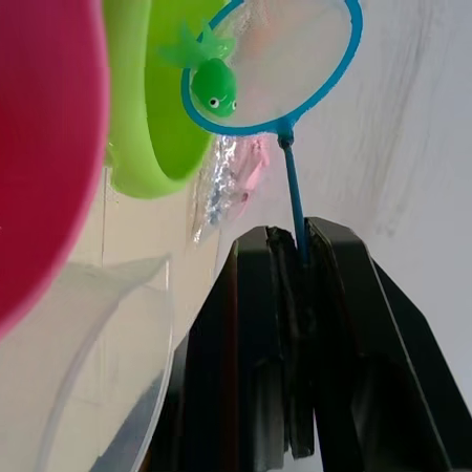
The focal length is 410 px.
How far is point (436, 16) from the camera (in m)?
0.614
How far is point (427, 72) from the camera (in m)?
0.638
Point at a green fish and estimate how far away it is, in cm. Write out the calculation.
Position in the image: (214, 83)
Endpoints: (192, 81), (233, 48)
Apparent size = sqrt((233 - 192)^2 + (81 - 48)^2) = 53 px
Real size ≈ 2.2 cm
Depth = focal length * real size / apparent size = 410 * 2.2 / 53 = 17.0 cm
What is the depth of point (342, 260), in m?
0.070
